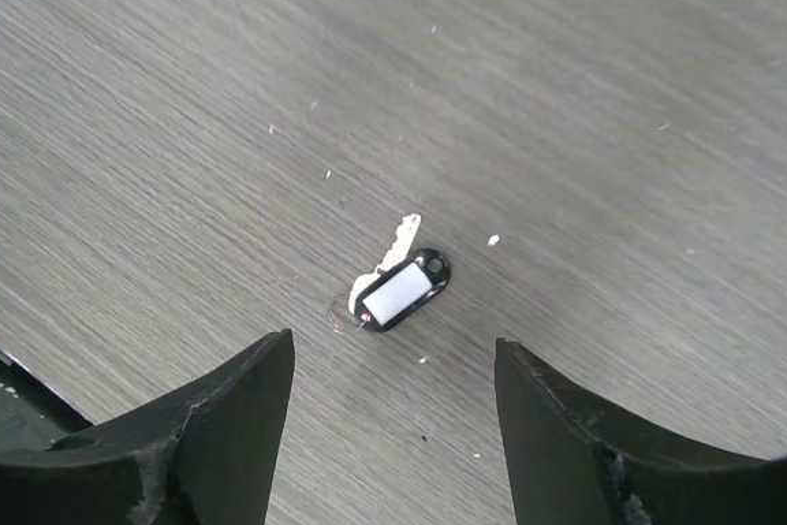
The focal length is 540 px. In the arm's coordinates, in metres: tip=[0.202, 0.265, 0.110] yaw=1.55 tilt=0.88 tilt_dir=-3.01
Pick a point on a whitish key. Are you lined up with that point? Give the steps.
Whitish key: at (398, 249)
Going straight down, the gripper lands at: (431, 327)
Gap right in the image ≈ -0.015 m
Gap up in the image ≈ 0.034 m
Image right, in the arm's axes = (cos(yaw), sin(yaw)) = (cos(1.55), sin(1.55)) = (0.021, 1.000)
Image up, in the arm's axes = (-sin(yaw), cos(yaw)) = (-1.000, 0.021)
Move = gap right × image right + gap up × image up = -0.015 × (0.021, 1.000) + 0.034 × (-1.000, 0.021) = (-0.034, -0.014) m
Goal = tip + move = (0.202, 0.265) + (-0.034, -0.014) = (0.168, 0.251) m
Distance to move = √((-0.034)² + (-0.014)²) = 0.037 m
Lined up (within 0.02 m)? 0.037 ≥ 0.02, so no
